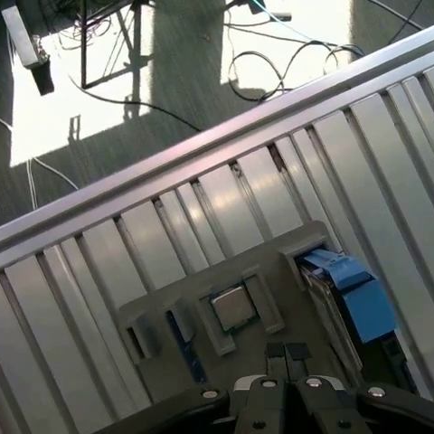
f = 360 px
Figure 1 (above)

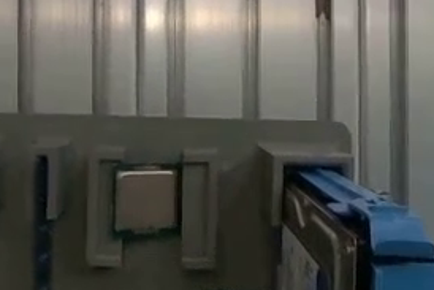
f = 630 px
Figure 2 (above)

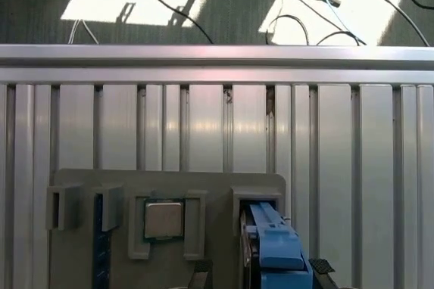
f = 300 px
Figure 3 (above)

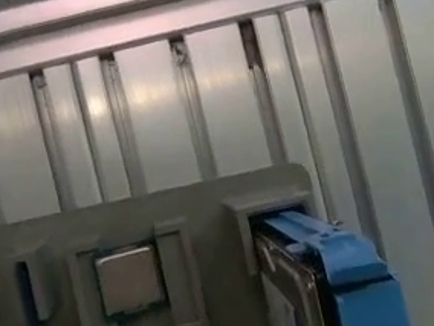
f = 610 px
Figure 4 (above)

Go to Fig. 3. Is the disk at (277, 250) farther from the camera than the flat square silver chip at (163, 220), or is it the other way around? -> flat square silver chip
